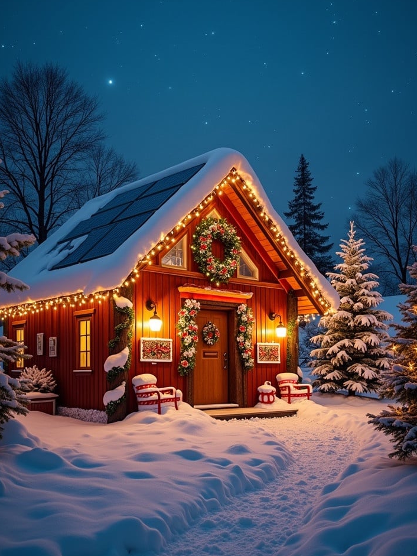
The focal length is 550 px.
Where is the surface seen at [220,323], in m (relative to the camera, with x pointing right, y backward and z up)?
(0.29, -13.34, -1.10)

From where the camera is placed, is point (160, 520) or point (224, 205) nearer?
point (160, 520)

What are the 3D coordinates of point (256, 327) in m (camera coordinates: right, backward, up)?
(1.21, -13.89, -1.23)

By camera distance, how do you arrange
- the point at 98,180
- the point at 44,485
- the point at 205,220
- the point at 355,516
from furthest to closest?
the point at 98,180 → the point at 205,220 → the point at 44,485 → the point at 355,516

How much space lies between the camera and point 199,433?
9123 mm

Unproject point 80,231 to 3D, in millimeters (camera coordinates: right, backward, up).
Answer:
(-3428, -14810, 1244)

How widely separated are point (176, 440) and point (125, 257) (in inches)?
139

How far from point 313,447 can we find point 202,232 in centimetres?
559

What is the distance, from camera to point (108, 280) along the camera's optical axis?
9916 millimetres

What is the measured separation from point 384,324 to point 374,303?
1064mm

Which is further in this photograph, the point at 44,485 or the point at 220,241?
the point at 220,241

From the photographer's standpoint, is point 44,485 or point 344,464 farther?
point 344,464

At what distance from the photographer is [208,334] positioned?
12835mm

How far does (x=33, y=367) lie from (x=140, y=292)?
369 cm

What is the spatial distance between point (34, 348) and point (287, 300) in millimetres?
6631

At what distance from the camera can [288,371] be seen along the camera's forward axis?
14.5 meters

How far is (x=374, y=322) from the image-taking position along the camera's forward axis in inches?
628

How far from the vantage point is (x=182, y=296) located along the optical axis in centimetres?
1234

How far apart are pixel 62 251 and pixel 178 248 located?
3.23m

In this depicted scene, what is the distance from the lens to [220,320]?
13.3 meters

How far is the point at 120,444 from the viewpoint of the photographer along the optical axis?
316 inches

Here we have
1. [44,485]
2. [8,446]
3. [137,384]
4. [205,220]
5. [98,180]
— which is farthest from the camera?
[98,180]

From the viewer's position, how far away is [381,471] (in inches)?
228
